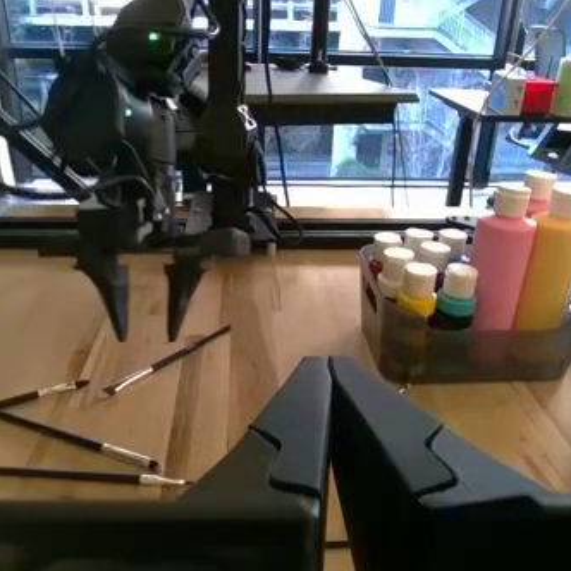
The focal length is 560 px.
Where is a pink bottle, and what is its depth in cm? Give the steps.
Position in the image: (506, 229)
Edge pixels: (485, 329), (514, 185)
Size in the image = √((514 - 485)² + (329 - 185)²) = 147 px
Real size ≈ 12.6 cm
Depth = focal length × real size / size in the image = 560 × 12.6 / 147 = 48.0 cm
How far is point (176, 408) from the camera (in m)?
0.458
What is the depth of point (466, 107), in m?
2.308
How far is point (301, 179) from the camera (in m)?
3.534
